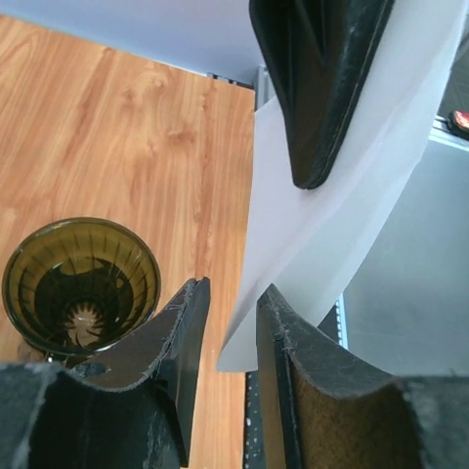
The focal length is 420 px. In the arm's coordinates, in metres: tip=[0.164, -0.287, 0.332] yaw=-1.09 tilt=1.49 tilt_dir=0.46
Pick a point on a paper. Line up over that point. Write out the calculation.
Paper: pixel (315, 227)
Spot straight below the gripper: (140, 435)
Offset right in the picture ≈ 0.019 m
Offset up in the picture ≈ 0.008 m
Picture right, in the arm's axes = (cos(yaw), sin(yaw)) = (cos(-1.09), sin(-1.09)) = (0.462, -0.887)
Picture up, in the arm's axes = (-sin(yaw), cos(yaw)) = (0.887, 0.462)
Move = offset right × picture right + offset up × picture up = 0.019 × (0.462, -0.887) + 0.008 × (0.887, 0.462) = (0.016, -0.013) m
Target = tip + move = (0.164, -0.287) + (0.016, -0.013) = (0.180, -0.300) m
Distance to move = √(0.016² + (-0.013)²) = 0.021 m
Lined up to begin with (within 0.02 m)? 0.021 ≥ 0.02, so no
